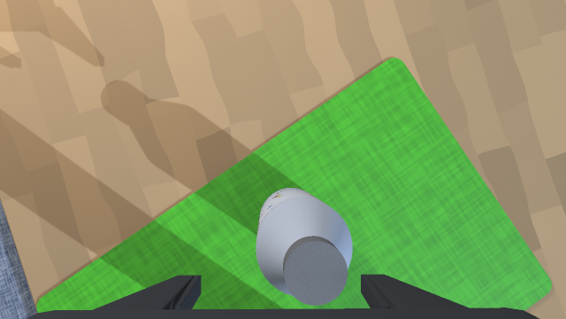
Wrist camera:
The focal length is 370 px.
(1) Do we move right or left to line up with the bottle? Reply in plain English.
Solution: right
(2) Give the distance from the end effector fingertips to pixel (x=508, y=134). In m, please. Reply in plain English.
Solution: roughly 0.318 m
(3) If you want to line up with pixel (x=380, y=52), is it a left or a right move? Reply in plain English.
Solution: Right!
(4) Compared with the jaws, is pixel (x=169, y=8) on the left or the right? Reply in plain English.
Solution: Left, judging by the image.
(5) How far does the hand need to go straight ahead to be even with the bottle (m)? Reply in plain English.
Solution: Looks like 0.034 m.
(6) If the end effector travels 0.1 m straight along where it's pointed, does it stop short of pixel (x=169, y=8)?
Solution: Yes.
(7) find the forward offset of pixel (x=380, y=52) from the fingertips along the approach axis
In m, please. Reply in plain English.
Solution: Roughly 0.216 m.
